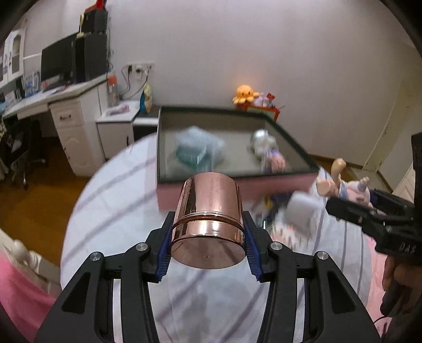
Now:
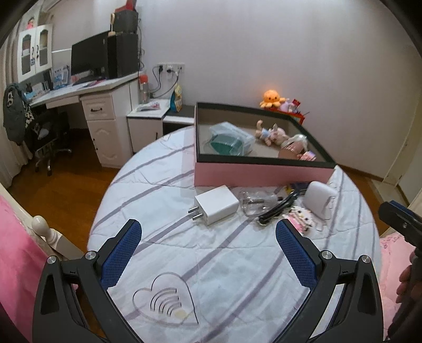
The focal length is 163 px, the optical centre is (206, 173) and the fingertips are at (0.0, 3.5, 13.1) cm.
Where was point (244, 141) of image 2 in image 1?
[212, 150]
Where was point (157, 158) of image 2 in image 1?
[117, 177]
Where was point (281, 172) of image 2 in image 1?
[258, 185]
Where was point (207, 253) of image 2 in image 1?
[180, 291]
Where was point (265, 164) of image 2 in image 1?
[238, 178]
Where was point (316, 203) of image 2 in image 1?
[300, 215]
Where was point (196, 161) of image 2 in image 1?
[158, 182]
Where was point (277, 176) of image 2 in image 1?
[253, 190]
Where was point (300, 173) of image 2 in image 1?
[279, 183]
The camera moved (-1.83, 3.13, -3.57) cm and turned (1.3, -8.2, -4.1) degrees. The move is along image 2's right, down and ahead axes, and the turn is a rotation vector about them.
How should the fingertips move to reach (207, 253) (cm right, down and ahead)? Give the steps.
In image 1: (180, 291)
Lens distortion: too large to triangulate
Estimated depth: about 17.2 cm
Right of the camera: about 0.0 cm
Down from the camera: about 9.3 cm
Offset = (right, down, depth) - fingertips = (0.0, 9.3, 17.2) - (0.0, 3.5, 13.1) = (0.0, 5.8, 4.1) cm
If I closed now, would that point be between the fingertips? no
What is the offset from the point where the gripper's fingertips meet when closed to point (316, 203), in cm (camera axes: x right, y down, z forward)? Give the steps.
In image 1: (300, 215)
Lens distortion: too large to triangulate
Estimated depth: about 21.7 cm
Right of the camera: about 17.8 cm
Down from the camera: about 4.8 cm
Offset = (right, down, depth) - fingertips = (17.8, 4.8, 21.7) - (0.0, 3.5, 13.1) = (17.8, 1.3, 8.6) cm
If I closed now, would that point be between the fingertips? no
